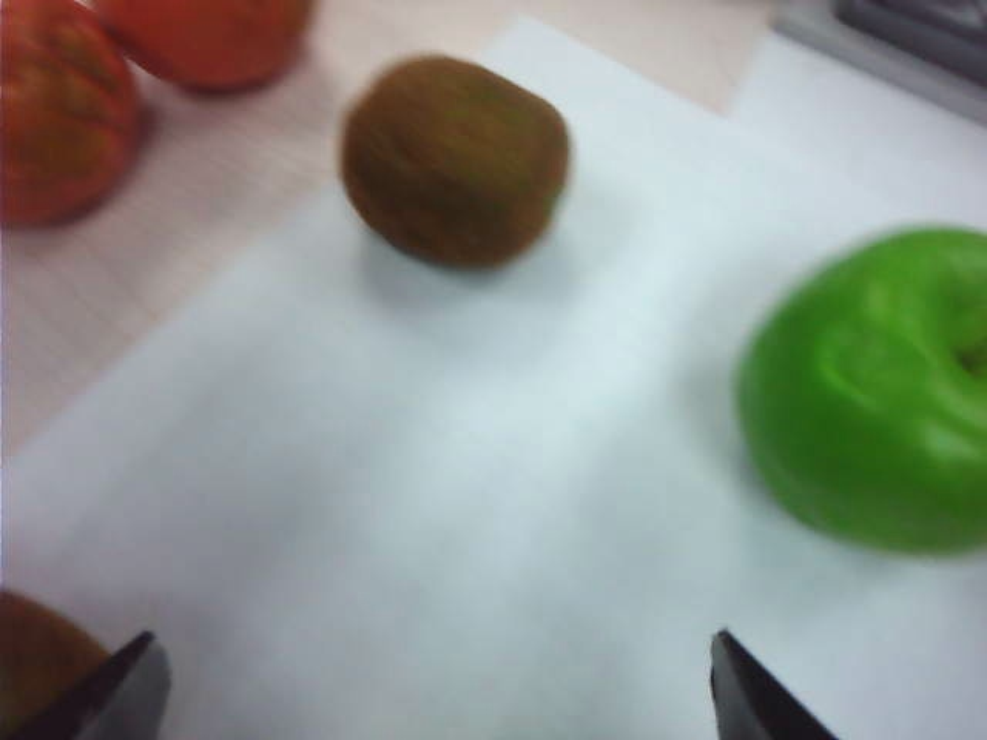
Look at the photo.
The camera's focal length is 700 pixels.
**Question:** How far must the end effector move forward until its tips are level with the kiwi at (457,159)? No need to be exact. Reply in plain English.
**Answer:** Along the tool axis, the kiwi at (457,159) sits beyond the tool tip by 13 centimetres.

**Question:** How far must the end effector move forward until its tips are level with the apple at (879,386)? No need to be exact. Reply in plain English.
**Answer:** Along the tool axis, the apple at (879,386) sits beyond the tool tip by 6 centimetres.

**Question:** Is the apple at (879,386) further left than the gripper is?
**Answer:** no

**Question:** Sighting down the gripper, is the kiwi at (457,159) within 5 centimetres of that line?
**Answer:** yes

